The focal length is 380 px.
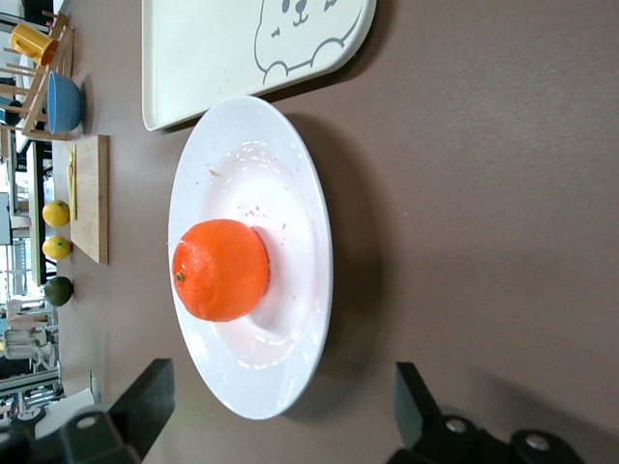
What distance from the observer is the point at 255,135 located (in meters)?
0.263

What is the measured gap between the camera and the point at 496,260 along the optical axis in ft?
0.524

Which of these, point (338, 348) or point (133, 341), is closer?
point (338, 348)

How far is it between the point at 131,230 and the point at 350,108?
0.475 m

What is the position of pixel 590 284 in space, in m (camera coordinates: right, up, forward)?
(0.101, -0.019, 0.135)

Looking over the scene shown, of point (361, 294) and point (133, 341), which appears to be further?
point (133, 341)

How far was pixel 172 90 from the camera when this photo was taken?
1.389 ft

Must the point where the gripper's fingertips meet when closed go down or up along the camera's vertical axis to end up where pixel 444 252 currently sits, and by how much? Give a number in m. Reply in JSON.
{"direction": "up", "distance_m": 0.051}

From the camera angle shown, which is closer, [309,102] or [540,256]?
[540,256]

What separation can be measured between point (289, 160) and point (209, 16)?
8.48 inches

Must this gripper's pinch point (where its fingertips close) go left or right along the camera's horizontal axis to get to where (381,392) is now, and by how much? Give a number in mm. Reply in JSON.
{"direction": "right", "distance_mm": 50}

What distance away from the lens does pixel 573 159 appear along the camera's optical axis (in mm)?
138

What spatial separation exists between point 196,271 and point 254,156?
3.74 inches

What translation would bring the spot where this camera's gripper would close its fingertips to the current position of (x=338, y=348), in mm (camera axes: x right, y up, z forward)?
(27, -13, 72)

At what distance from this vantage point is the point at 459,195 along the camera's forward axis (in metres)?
0.172

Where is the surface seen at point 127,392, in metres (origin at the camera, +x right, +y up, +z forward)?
(-0.061, -0.052, 0.122)

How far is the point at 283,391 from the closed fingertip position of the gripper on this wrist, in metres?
0.083

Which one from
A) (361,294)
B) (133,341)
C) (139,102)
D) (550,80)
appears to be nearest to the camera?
(550,80)

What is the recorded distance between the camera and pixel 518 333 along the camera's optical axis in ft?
0.504

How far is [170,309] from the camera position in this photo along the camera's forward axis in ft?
1.514

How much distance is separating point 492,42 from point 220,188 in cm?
23.5

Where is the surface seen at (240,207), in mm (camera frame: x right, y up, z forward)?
(-60, 22, 316)

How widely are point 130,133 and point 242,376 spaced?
446 millimetres

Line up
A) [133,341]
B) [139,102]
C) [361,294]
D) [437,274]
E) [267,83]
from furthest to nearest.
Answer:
[133,341], [139,102], [267,83], [361,294], [437,274]

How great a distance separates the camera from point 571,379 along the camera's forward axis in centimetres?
14.0

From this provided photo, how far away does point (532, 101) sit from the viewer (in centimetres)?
14.7

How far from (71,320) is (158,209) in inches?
33.45
